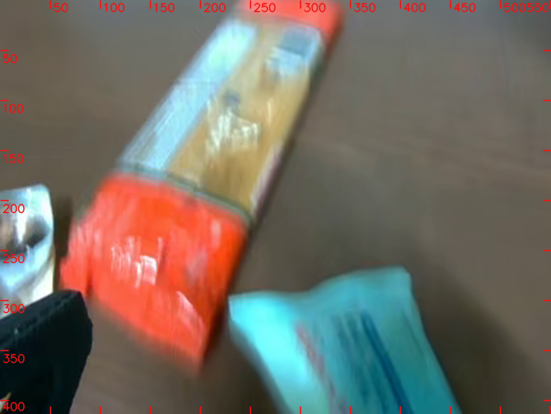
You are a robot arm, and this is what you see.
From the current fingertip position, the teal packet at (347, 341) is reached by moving 14 millimeters right, 73 millimeters down and 60 millimeters forward.
